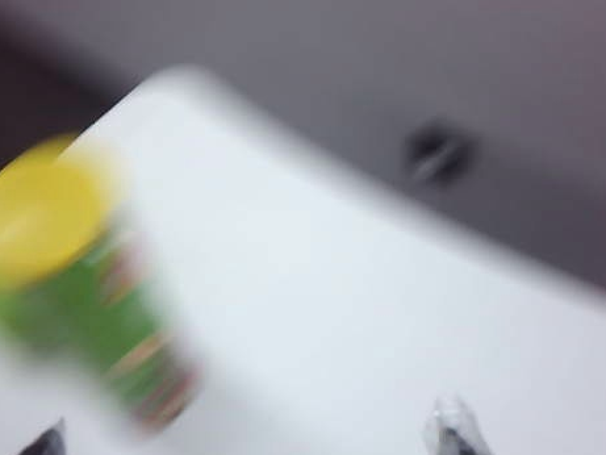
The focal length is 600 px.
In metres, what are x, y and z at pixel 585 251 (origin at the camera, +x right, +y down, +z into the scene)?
(0.430, 0.037, 0.921)

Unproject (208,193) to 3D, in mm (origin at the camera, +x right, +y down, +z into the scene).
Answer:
(-87, -31, 547)

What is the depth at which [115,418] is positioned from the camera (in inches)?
17.18

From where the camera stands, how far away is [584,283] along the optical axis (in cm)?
96.5

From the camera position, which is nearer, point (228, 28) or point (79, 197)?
point (79, 197)

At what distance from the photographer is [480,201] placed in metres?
0.999

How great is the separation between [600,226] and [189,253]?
0.635 m

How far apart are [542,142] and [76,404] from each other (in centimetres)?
68.0

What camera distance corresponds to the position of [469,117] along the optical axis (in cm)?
89.0

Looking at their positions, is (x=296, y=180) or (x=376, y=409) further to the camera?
(x=296, y=180)

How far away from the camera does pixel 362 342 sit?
44.8 cm

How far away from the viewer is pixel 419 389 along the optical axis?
42.4 cm

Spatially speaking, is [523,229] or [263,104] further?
[263,104]

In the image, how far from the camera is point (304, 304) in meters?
0.472

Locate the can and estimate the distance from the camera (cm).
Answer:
(80, 291), 26.6 cm

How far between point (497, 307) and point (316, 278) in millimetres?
140

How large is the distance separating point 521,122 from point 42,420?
69.4 centimetres

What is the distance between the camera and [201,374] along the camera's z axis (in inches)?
17.67
